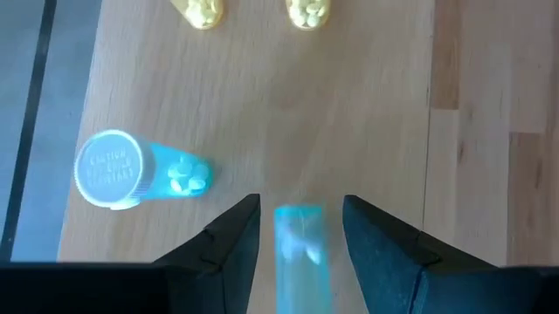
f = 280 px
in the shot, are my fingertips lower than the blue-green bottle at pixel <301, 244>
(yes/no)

no

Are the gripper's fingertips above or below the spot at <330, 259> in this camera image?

above

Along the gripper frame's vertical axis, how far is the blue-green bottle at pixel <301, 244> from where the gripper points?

down: 1.2 in

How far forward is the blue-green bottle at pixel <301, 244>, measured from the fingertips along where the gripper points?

0.7 in

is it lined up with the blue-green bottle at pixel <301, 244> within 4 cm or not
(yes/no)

yes

